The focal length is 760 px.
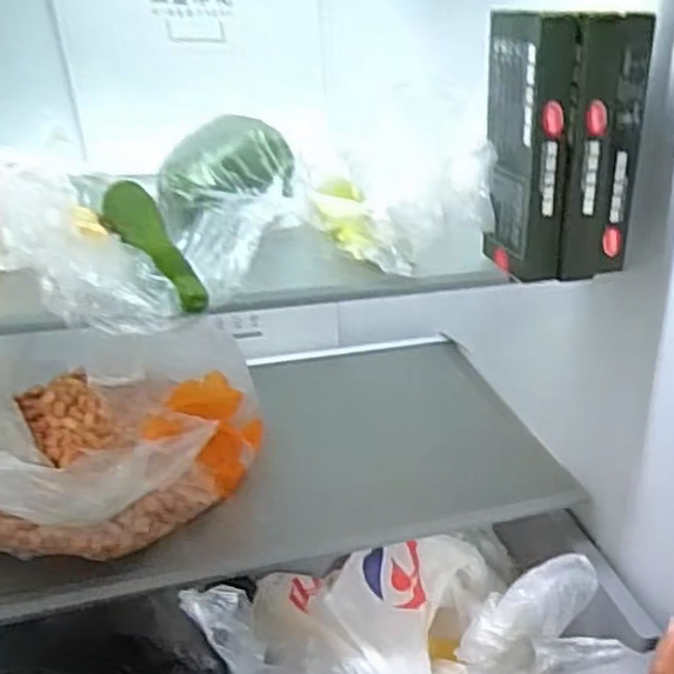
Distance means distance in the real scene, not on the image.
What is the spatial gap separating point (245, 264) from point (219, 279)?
23 millimetres

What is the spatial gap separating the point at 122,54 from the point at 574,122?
48.1 cm

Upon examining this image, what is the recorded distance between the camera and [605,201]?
0.488 m

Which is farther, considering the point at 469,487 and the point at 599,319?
the point at 469,487

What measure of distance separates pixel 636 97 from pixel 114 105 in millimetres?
511

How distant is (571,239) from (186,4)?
461 mm

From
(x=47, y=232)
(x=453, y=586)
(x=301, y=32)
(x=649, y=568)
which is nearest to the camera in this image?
(x=47, y=232)

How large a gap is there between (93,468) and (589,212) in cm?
37.4

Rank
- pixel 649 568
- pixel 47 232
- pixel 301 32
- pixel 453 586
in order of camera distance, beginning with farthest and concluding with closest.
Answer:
pixel 301 32 > pixel 453 586 > pixel 649 568 > pixel 47 232

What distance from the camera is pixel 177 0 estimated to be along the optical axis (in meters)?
0.785

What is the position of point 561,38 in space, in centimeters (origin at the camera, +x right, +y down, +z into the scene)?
(12.9, -16.3, 45.4)

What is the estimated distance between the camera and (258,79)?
32.47 inches

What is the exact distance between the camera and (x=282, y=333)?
0.922m

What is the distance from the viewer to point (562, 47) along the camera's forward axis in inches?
17.92

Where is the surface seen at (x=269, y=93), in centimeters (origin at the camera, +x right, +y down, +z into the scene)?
(-5.6, -22.7, 83.1)

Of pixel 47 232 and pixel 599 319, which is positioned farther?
pixel 599 319

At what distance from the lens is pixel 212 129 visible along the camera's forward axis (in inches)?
23.27

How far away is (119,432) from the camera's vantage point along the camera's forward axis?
2.325 feet

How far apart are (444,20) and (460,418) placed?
41.2cm

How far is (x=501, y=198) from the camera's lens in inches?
20.24

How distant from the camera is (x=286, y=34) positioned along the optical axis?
0.818 meters

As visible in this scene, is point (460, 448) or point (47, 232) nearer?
point (47, 232)

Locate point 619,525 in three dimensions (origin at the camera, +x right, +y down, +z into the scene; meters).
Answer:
(0.231, 0.153, 0.583)
